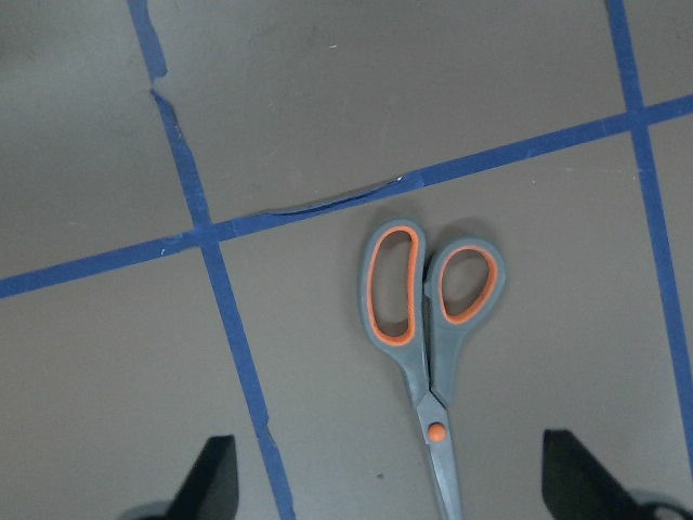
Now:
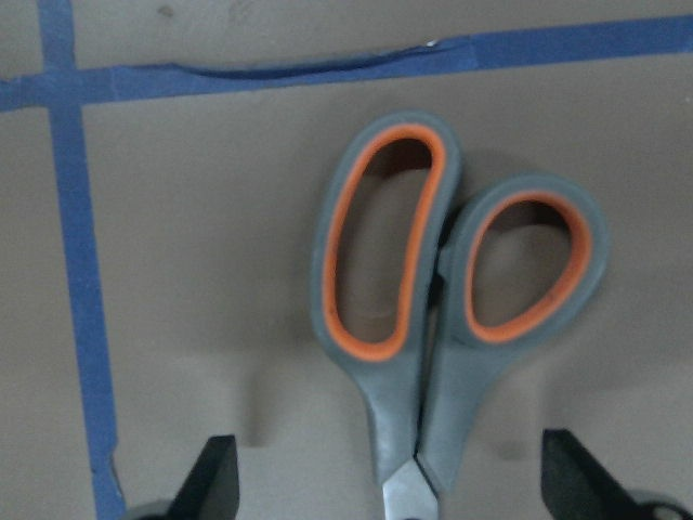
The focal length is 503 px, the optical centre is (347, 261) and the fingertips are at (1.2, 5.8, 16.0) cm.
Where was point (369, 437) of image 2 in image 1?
[404, 385]
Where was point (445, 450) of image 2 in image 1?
[445, 382]
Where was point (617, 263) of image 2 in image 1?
[511, 274]
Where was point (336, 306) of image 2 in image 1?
[375, 321]
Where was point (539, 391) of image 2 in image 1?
[487, 343]
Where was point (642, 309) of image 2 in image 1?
[529, 292]
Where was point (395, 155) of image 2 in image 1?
[391, 239]
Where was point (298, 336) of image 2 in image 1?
[357, 341]
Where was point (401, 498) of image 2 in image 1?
[426, 413]
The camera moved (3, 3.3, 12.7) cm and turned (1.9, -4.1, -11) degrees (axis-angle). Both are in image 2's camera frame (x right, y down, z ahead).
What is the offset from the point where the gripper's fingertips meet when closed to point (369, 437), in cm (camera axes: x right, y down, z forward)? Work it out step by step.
Match in image 1: (404, 385)
Lens distortion: small
With the camera's turn undone = (404, 385) rotated by (-1.9, 4.1, 11) degrees = (414, 416)
Disparity in x = 414 - 369 = 45 px
Pixels from centre = 414 - 347 = 67 px
Depth = (focal length * move right - pixels from centre * move ahead) / disparity = (503 * 3 - 67 * 12.7) / 45 = (1509 - 850.9) / 45 = 658.1 / 45 = 14.6 cm
Right of the camera = (x - centre x) * depth / focal length = (369 - 347) * 14.6 / 503 = 0.6 cm
Down from the camera = (y - centre y) * depth / focal length = (437 - 261) * 14.6 / 503 = 5.1 cm
Offset = (right, down, depth) - fingertips = (0.6, 5.1, 14.6) - (1.2, 5.8, 16.0) = (-0.6, -0.7, -1.4) cm
Between the fingers? yes
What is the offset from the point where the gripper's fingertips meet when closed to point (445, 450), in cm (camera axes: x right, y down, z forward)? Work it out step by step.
Match in image 1: (445, 382)
Lens distortion: small
With the camera's turn undone = (445, 382) rotated by (-1.9, 4.1, 11) degrees = (456, 422)
Disparity in y = 422 - 450 = -28 px
Pixels from centre = 422 - 261 = 161 px
Depth = (focal length * move down - pixels from centre * move ahead) / disparity = (503 * 3.3 - 161 * 12.7) / (-28) = (1659.9 - 2044.7) / (-28) = -384.8 / (-28) = 13.7 cm
Right of the camera = (x - centre x) * depth / focal length = (445 - 347) * 13.7 / 503 = 2.7 cm
Down from the camera = (y - centre y) * depth / focal length = (450 - 261) * 13.7 / 503 = 5.1 cm
Offset = (right, down, depth) - fingertips = (2.7, 5.1, 13.7) - (1.2, 5.8, 16.0) = (1.5, -0.7, -2.3) cm
Between the fingers? yes
